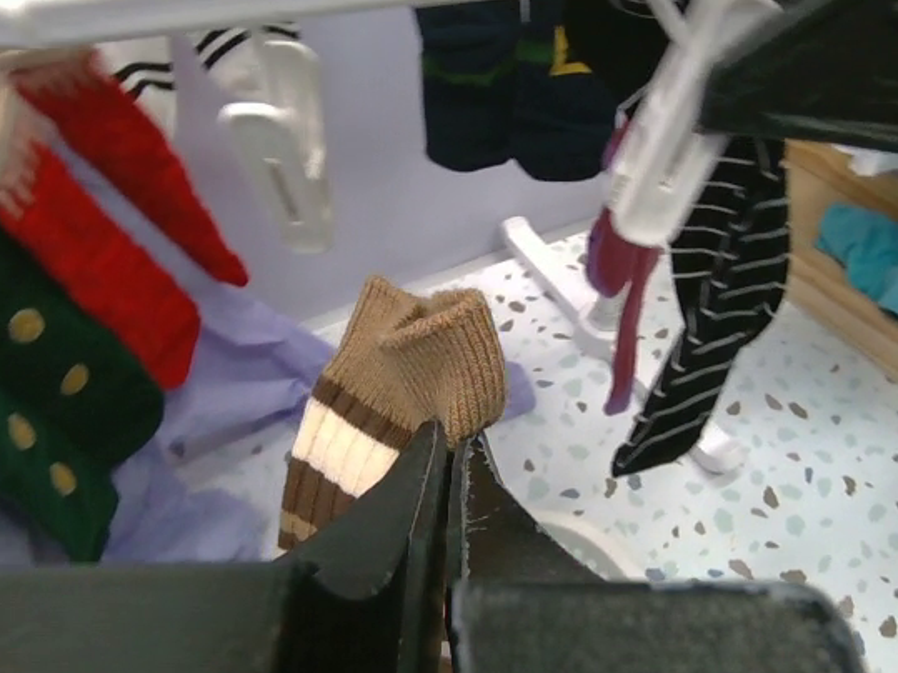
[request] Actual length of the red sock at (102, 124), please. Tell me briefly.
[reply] I make the red sock at (102, 124) about 19.2 centimeters.
